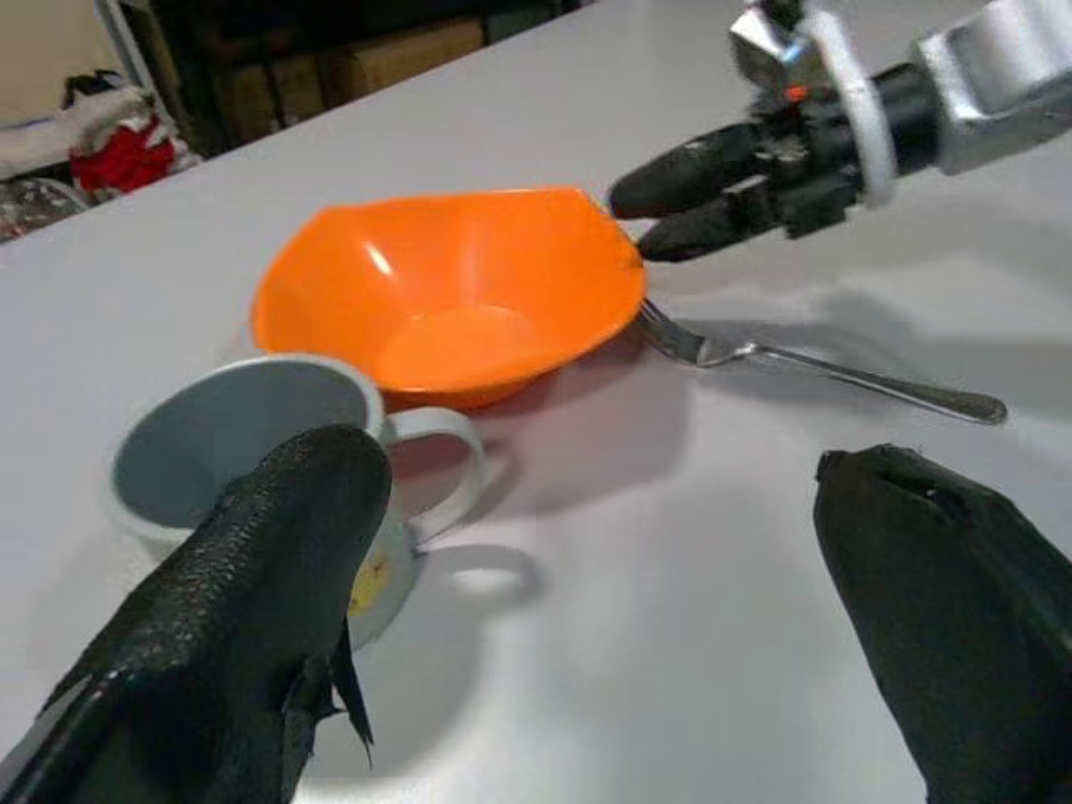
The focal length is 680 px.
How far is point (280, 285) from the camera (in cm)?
33.3
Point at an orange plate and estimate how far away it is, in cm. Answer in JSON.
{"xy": [456, 297], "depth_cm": 39.2}
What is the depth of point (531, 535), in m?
0.272
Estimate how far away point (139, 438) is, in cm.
21.5
